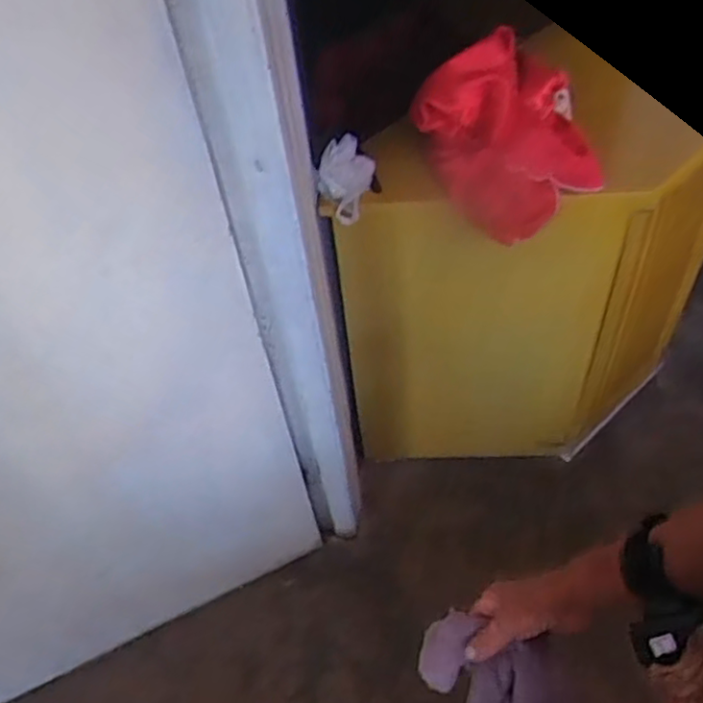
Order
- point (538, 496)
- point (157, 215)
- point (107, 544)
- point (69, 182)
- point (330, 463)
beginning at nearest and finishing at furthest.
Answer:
point (69, 182)
point (157, 215)
point (107, 544)
point (330, 463)
point (538, 496)

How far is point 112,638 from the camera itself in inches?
52.31

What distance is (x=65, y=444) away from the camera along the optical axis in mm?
944

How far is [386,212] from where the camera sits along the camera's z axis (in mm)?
1047

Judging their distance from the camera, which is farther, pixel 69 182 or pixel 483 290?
pixel 483 290

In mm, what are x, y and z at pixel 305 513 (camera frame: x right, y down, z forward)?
(-91, 322, 1368)

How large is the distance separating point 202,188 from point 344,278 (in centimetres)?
40.9

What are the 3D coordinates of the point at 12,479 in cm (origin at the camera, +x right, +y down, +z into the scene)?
(-45.9, 17.3, 92.9)

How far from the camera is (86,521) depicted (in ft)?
3.555

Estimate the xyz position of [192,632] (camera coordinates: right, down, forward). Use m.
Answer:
(-0.315, 0.557, 1.364)

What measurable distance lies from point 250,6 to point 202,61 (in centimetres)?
7.2

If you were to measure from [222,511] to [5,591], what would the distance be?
0.362m

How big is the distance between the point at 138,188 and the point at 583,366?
96.9 centimetres

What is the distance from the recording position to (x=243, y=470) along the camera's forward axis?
47.12 inches

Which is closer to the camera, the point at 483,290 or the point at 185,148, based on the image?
the point at 185,148

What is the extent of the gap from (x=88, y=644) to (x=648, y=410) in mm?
1291

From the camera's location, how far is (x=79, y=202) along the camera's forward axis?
70.4 cm

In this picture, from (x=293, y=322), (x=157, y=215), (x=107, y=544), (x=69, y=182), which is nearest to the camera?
(x=69, y=182)

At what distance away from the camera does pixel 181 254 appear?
80.2 centimetres

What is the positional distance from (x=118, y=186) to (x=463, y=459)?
3.469 feet

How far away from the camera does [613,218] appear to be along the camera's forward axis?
106.8cm

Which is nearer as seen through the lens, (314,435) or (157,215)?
(157,215)

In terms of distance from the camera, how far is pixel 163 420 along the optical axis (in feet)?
3.324
